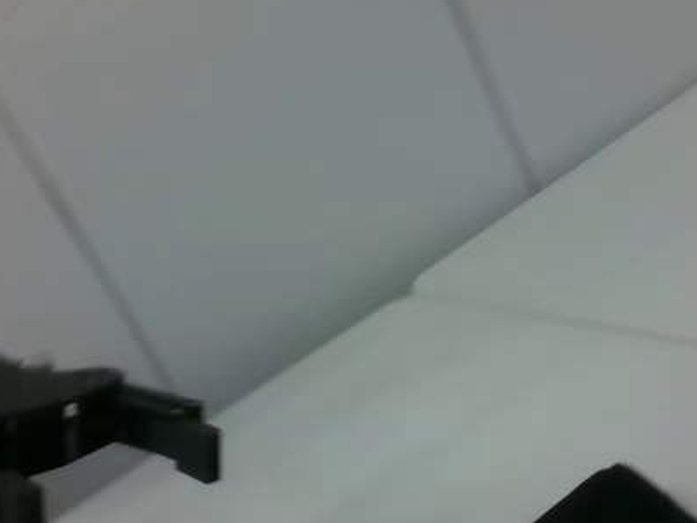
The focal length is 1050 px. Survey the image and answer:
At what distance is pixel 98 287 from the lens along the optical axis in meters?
0.850

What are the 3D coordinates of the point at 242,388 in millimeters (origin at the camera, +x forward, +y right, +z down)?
(917, -93, 111)

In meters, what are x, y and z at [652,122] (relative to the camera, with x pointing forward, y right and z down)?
(1.029, 0.293, -0.134)

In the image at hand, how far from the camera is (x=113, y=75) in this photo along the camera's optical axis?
82.8 centimetres

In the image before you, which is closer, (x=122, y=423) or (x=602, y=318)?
(x=122, y=423)

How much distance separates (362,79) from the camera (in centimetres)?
91.9

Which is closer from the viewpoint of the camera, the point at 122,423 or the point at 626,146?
the point at 122,423

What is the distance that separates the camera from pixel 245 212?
89.3 centimetres

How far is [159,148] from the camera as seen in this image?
0.853 meters

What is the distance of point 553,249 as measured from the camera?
0.855 m

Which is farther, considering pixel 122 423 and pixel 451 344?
pixel 451 344

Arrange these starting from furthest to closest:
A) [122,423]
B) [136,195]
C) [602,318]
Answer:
[136,195] > [602,318] > [122,423]

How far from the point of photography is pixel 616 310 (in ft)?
2.320

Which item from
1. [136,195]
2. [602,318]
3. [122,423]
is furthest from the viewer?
[136,195]

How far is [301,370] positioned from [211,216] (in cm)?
15.1

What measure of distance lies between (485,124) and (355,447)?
0.398 meters

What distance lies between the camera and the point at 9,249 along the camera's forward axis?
81.6cm

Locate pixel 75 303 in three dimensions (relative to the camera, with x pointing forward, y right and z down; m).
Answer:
(0.844, -0.219, 0.034)

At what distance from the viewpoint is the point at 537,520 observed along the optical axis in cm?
52.6

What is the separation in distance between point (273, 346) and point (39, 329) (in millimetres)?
202

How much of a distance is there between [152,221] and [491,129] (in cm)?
33.0

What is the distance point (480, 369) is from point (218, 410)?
0.931 feet

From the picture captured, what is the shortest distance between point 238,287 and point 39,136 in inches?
8.13
